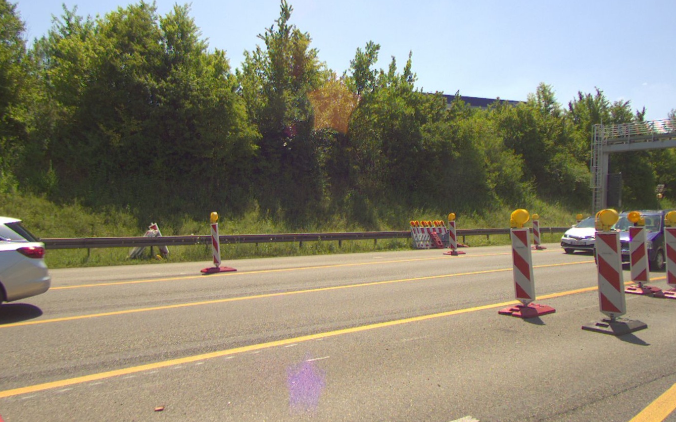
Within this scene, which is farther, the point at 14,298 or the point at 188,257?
the point at 188,257

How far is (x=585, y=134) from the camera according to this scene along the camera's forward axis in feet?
168

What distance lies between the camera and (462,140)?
3590cm

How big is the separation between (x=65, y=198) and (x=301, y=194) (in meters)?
11.5

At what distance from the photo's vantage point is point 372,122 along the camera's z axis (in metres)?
32.9

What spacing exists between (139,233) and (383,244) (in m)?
10.1

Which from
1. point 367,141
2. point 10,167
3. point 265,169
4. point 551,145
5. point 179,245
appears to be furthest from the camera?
point 551,145

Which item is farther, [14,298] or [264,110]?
[264,110]

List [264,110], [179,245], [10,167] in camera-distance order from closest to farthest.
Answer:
[179,245] < [10,167] < [264,110]

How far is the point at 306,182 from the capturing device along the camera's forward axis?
27.7 m

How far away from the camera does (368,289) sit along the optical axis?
973 centimetres

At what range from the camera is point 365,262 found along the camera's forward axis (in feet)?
51.3

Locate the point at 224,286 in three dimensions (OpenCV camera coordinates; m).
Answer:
(-2.33, 1.49, 10.11)

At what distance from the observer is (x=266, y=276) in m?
11.7

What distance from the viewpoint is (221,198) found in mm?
23069

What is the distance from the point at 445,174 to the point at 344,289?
1005 inches

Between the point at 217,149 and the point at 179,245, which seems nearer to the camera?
the point at 179,245

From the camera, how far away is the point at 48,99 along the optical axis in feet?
70.8

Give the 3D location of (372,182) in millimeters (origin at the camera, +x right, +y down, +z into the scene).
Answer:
(2028, -1654, 30698)

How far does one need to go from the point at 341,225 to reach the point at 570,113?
105 ft

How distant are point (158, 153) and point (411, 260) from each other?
1338cm

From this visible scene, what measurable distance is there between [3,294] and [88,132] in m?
17.1

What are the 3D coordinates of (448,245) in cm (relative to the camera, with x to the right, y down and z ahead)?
(506, 151, 2399)
